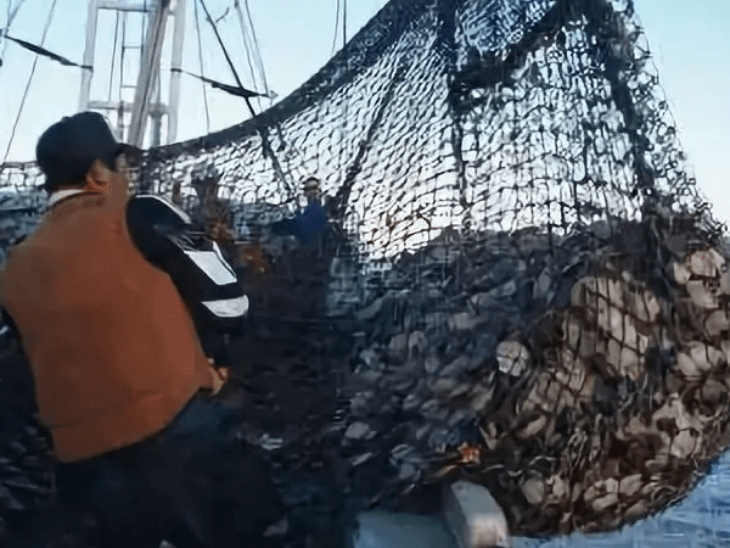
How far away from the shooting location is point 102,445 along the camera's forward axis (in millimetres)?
2294

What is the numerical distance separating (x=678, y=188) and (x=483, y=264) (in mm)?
1220

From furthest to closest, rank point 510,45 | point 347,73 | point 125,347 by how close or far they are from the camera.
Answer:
point 347,73, point 510,45, point 125,347

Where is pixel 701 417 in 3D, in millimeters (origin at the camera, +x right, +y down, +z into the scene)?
(1190, 506, 3537)

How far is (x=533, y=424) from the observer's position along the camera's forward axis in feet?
11.5

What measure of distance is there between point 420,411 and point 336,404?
46cm

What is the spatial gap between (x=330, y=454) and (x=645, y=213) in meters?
1.42

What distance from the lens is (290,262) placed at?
6339 mm

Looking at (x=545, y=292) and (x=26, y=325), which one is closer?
(x=26, y=325)

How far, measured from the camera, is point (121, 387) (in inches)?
89.8

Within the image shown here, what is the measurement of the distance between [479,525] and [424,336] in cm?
151

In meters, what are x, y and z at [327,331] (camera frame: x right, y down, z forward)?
(-0.18, 0.28, 4.94)

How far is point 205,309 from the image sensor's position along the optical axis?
2.30m

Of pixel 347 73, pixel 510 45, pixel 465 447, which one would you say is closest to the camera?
pixel 465 447

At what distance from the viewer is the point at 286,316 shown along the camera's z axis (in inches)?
205

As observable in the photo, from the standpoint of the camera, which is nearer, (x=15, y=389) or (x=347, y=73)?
(x=15, y=389)

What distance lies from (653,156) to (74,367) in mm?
2237

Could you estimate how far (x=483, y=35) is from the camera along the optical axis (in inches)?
171

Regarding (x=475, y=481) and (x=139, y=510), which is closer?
(x=139, y=510)

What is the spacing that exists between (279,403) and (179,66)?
8.67m

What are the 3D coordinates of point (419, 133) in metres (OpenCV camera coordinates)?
(0.25, -0.64, 4.59)

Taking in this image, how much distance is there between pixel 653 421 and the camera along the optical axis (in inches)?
137

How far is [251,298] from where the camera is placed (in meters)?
5.36
